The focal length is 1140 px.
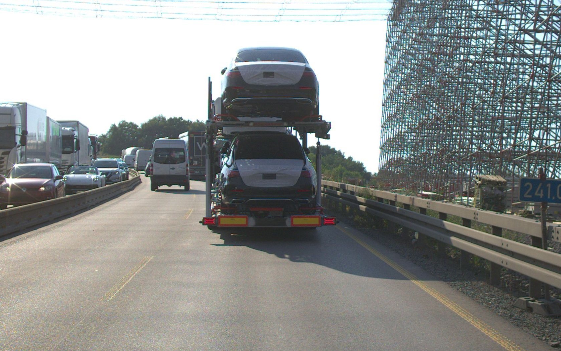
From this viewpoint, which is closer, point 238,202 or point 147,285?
point 147,285

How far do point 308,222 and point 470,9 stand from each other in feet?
117

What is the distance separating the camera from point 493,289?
13.9 meters

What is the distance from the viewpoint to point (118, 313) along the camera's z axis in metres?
11.3

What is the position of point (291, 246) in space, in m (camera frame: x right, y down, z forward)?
(0.21, 1.27, 20.43)

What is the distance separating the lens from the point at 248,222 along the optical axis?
21115 millimetres

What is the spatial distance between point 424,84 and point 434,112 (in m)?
11.0

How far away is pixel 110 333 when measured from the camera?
10000 millimetres

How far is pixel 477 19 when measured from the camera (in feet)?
172

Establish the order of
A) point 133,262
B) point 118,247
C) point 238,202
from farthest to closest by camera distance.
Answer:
point 238,202 → point 118,247 → point 133,262

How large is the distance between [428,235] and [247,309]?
351 inches

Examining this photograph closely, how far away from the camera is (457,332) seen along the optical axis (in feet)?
33.9

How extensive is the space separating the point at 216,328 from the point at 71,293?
10.6 feet

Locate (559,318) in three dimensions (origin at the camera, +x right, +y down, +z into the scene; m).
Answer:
(2.74, 1.40, 11.20)

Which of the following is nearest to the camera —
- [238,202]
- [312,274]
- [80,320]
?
[80,320]

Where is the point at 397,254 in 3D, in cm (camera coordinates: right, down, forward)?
(196, 130, 1894)

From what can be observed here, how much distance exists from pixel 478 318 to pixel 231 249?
8.74 metres

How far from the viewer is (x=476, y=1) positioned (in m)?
52.3

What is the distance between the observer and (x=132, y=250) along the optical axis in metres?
19.0

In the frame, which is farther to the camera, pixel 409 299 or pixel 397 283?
pixel 397 283

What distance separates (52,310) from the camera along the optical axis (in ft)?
37.5

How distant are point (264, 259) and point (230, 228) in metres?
3.26

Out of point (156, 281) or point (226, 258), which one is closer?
point (156, 281)
